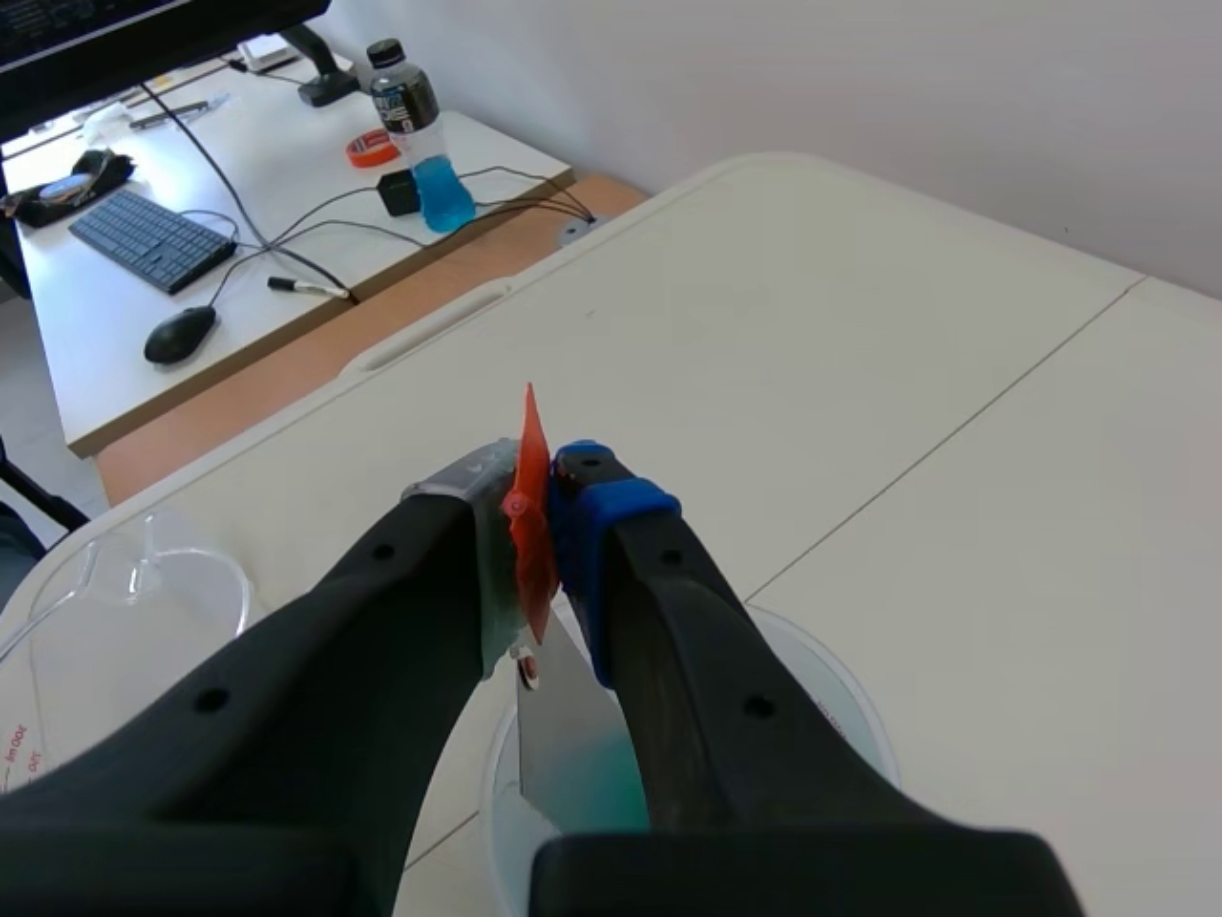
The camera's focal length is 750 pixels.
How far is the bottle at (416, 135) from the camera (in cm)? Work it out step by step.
Actual span ~ 5.8 cm
Edges: (395, 144), (439, 126)
Span in pixels = sqrt((439 - 395)**2 + (144 - 126)**2) = 48 px
Distance = focal length * actual span / span in pixels = 750 * 5.8 / 48 = 90.6 cm
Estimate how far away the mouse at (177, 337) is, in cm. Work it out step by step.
Actual span ~ 9.0 cm
Edges: (144, 354), (216, 318)
Span in pixels = sqrt((216 - 144)**2 + (354 - 318)**2) = 80 px
Distance = focal length * actual span / span in pixels = 750 * 9.0 / 80 = 84.4 cm
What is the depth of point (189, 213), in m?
1.157
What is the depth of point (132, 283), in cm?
104.2
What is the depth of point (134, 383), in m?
0.869
